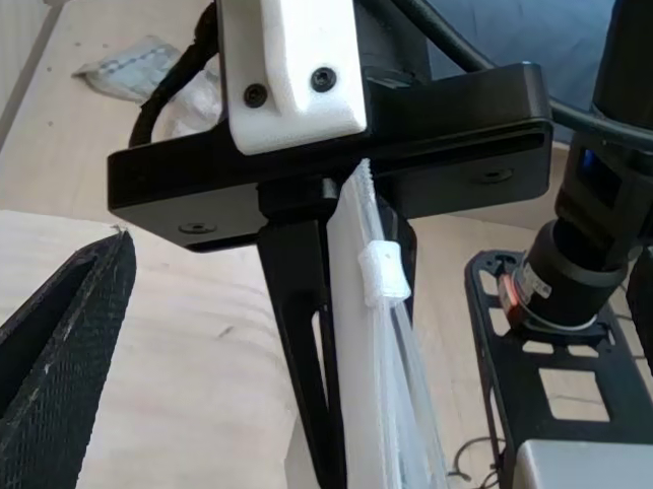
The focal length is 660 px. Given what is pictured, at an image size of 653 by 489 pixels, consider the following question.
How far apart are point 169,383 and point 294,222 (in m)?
0.164

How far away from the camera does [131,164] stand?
7.12 inches

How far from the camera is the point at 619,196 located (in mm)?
504

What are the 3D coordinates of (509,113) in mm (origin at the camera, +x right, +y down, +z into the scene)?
(44, -31, 160)

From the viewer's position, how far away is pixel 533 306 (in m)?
0.604

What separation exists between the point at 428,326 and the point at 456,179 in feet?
4.239

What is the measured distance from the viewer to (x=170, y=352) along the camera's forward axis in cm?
31.7

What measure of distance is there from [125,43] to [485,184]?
5.903 feet

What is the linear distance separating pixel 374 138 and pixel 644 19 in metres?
0.246

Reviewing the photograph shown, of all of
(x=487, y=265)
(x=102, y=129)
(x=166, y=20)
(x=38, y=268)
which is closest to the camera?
(x=38, y=268)

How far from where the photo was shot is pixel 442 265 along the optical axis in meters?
1.611

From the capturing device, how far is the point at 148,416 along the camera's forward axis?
0.290 meters

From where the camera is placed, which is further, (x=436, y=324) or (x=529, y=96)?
(x=436, y=324)

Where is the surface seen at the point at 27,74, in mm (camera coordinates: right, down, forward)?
(-685, -388, 1537)

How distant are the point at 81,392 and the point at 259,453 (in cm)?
21.1

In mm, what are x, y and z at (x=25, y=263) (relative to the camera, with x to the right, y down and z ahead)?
(-151, 10, 331)

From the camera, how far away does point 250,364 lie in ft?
1.067

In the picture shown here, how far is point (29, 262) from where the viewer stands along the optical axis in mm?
333

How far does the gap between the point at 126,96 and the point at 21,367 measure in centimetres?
165.8

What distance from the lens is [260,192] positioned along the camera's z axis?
172 mm

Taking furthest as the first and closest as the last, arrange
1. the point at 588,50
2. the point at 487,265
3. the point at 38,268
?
the point at 588,50 > the point at 487,265 > the point at 38,268

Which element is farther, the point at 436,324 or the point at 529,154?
the point at 436,324

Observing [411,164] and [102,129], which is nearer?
[411,164]
